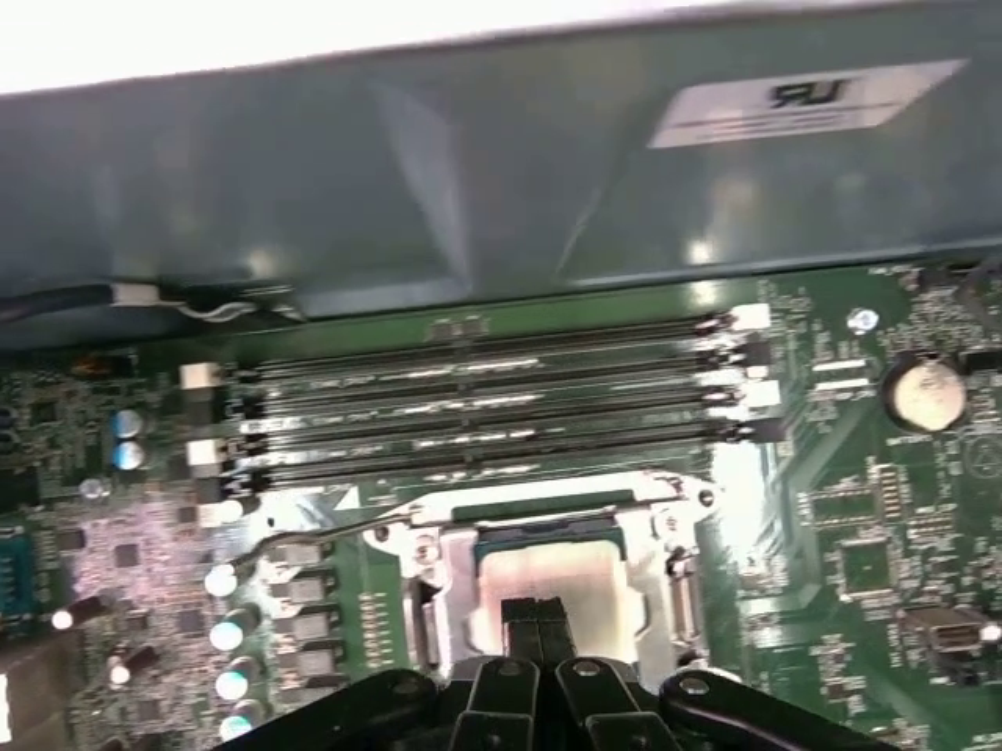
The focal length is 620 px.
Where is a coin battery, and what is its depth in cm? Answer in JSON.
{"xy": [924, 393], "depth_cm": 17.6}
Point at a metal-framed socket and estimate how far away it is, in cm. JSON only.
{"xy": [420, 587], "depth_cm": 17.5}
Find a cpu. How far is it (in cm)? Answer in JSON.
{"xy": [551, 568], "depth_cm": 17.1}
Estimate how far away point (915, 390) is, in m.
0.176
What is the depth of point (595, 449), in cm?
17.8
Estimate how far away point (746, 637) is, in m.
0.179
